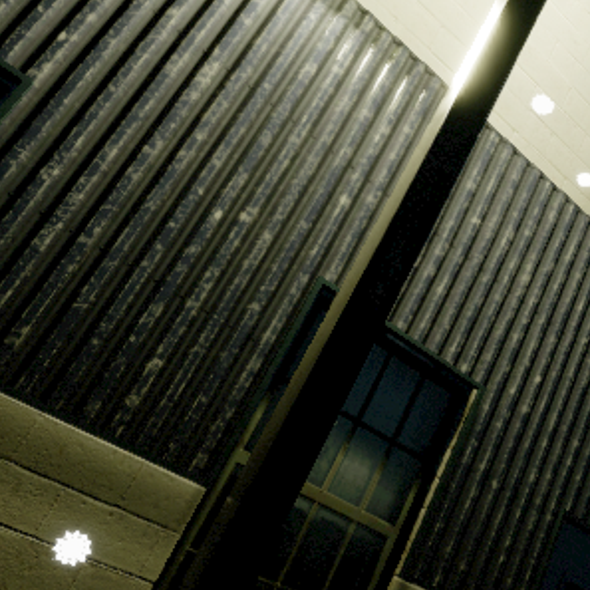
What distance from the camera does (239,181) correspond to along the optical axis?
433cm

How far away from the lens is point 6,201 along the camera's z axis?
12.7ft

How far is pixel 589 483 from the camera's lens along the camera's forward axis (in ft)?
16.4

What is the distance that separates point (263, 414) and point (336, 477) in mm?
700

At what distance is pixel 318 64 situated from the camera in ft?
15.3

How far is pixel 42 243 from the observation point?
12.8 feet

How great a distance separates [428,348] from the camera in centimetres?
458

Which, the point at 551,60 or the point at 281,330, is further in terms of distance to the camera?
the point at 551,60

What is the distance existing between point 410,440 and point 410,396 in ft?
1.08

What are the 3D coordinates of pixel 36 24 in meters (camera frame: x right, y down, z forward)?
(-1.38, -1.49, 4.07)

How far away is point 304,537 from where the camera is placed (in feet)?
14.0

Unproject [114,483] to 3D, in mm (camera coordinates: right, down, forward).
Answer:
(-980, 1086, 3819)

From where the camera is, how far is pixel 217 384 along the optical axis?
4.09 metres

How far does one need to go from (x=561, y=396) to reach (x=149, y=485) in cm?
328

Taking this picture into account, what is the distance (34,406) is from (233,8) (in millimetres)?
2771

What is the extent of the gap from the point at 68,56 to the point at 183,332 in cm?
169

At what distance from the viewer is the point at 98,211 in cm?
402

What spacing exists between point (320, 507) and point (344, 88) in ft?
9.75

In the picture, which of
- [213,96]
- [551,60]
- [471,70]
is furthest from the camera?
[551,60]

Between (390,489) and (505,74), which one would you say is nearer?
(505,74)

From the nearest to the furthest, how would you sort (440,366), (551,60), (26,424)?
(26,424) → (440,366) → (551,60)

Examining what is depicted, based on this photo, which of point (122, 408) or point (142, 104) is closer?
point (122, 408)

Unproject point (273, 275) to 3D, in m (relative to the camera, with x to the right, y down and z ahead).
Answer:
(-0.11, -0.11, 4.32)
